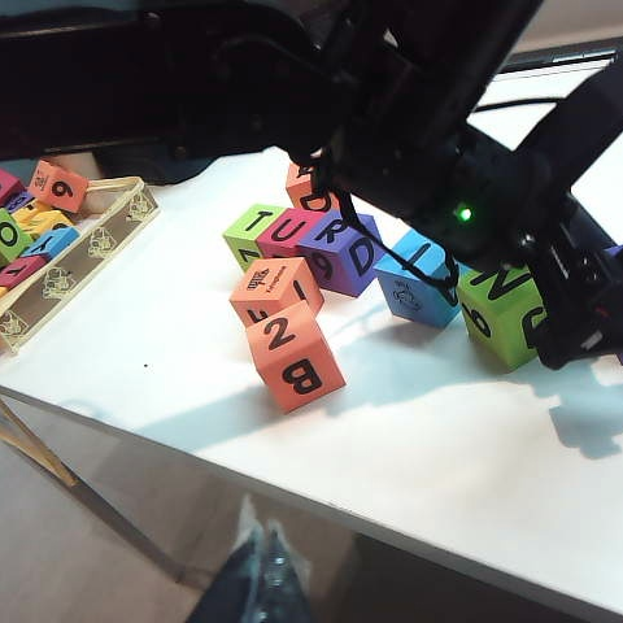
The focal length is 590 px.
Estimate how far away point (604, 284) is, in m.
0.25
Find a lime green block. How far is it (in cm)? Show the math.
Position in the image: (242, 234)
Opposite edges: (232, 253), (282, 208)
Size in the image = √((282 - 232)² + (253 - 208)²) = 67 px
Physical size ≈ 6.6 cm
Distance = focal length × physical size / size in the image = 590 × 6.6 / 67 = 58.1 cm
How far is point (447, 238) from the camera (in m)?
0.29
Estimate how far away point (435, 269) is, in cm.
41.0
